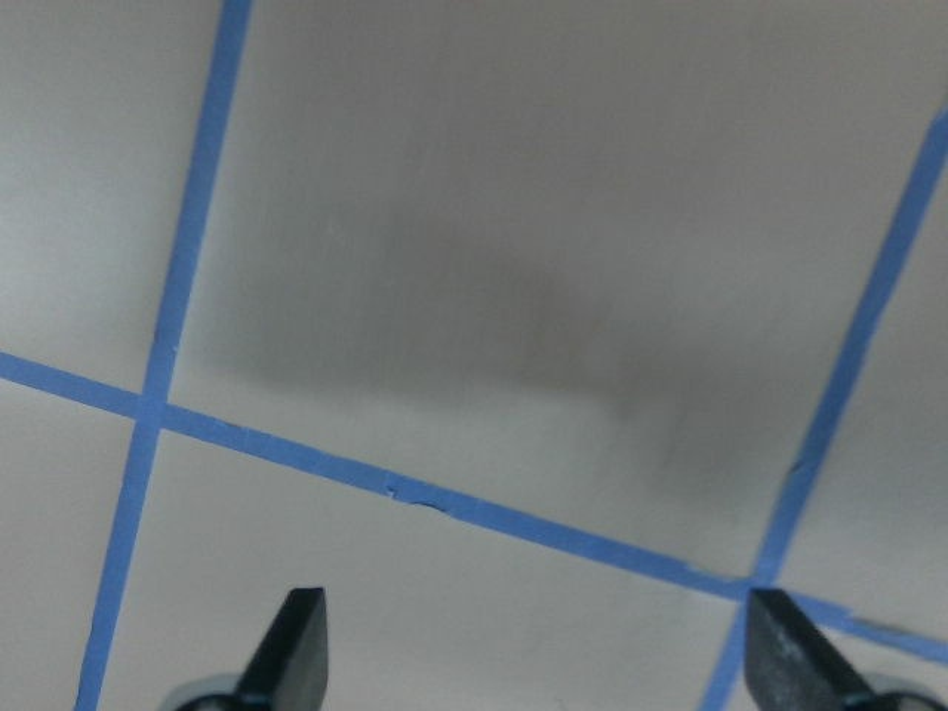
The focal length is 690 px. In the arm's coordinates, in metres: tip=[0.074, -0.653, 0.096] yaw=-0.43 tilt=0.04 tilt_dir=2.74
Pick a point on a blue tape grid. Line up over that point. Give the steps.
Blue tape grid: pixel (150, 408)
Spot straight below the gripper: (523, 482)
Error right in the picture: about -0.139 m
Error up in the picture: about 0.031 m
Picture right, in the arm's axes = (cos(yaw), sin(yaw)) = (cos(-0.43), sin(-0.43)) = (0.909, -0.417)
Picture up, in the arm's axes = (-sin(yaw), cos(yaw)) = (0.417, 0.909)
Move = error right * picture right + error up * picture up = -0.139 * (0.909, -0.417) + 0.031 * (0.417, 0.909) = (-0.113, 0.086) m
Goal = tip + move = (0.074, -0.653) + (-0.113, 0.086) = (-0.039, -0.567) m
Length of the move = sqrt((-0.113)^2 + 0.086^2) = 0.142 m
Lined up to begin with (within 0.02 m)? 0.142 >= 0.02, so no
